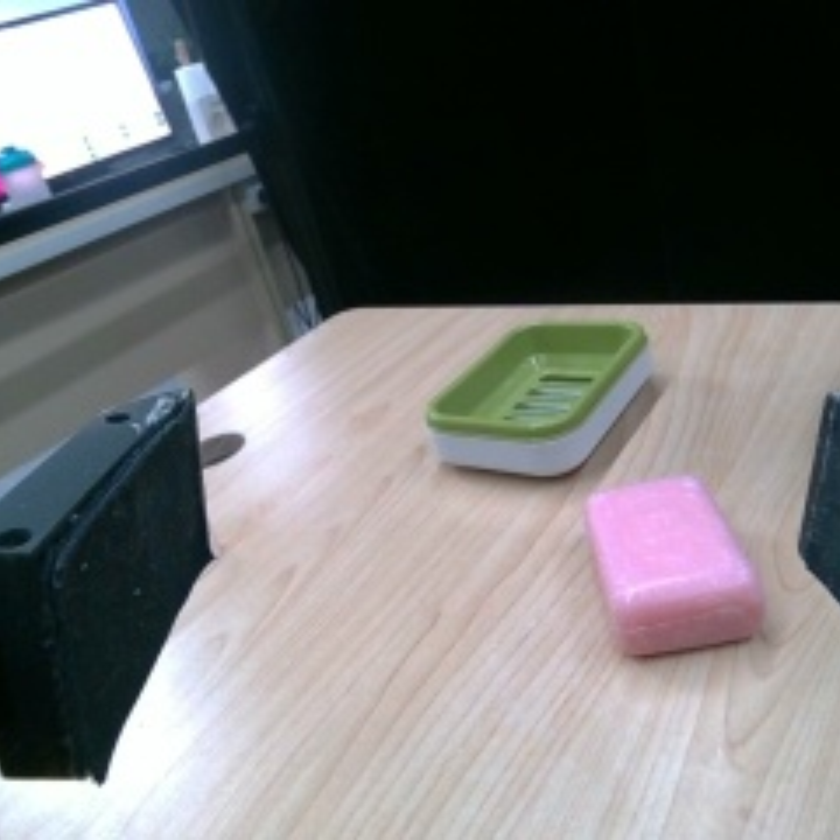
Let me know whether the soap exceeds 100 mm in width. No.
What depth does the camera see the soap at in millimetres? 279
